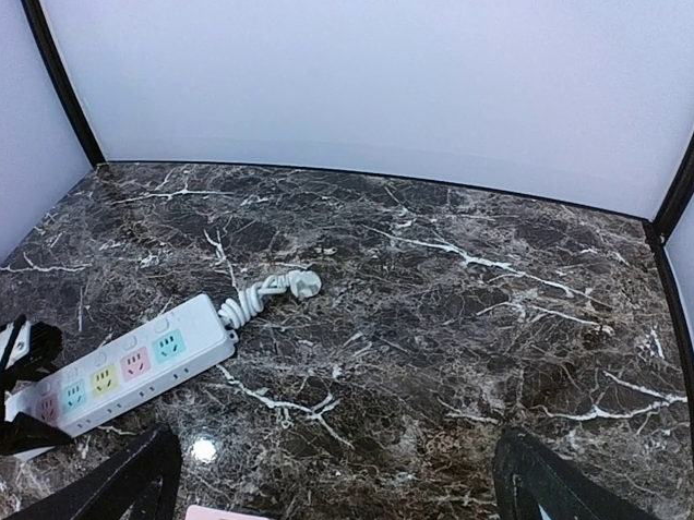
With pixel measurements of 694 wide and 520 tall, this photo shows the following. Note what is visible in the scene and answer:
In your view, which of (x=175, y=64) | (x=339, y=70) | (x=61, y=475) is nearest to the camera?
(x=61, y=475)

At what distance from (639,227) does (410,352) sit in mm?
421

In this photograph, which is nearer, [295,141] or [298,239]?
[298,239]

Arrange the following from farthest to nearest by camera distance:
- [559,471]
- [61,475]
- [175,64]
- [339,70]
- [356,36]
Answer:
[175,64] → [339,70] → [356,36] → [61,475] → [559,471]

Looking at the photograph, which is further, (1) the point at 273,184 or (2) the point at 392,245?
(1) the point at 273,184

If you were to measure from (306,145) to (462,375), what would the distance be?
0.44m

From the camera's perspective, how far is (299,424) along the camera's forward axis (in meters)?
0.32

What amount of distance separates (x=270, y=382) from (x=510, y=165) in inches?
17.56

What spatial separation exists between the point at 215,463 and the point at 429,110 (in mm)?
507

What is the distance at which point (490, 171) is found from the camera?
0.53 m

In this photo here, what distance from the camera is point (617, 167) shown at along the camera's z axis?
449 mm

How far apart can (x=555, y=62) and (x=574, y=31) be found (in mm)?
52

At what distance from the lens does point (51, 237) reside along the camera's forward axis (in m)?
0.56

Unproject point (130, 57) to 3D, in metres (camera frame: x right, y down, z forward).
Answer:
(-0.404, -0.383, 0.549)

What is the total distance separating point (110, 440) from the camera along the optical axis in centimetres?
30.2

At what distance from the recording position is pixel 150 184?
2.066ft

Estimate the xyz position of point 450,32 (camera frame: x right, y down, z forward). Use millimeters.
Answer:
(134, -292, 407)

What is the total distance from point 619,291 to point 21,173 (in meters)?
1.09

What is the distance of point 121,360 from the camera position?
13.24 inches

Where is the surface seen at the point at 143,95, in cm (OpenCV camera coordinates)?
(-39.6, -32.4, 60.9)

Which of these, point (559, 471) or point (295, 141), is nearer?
point (559, 471)

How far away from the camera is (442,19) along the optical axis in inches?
15.65

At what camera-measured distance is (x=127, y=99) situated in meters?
0.63
